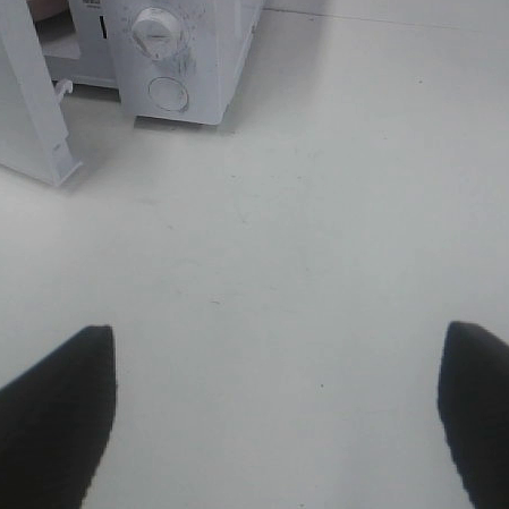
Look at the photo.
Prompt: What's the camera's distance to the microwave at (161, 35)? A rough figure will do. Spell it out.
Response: seventeen inches

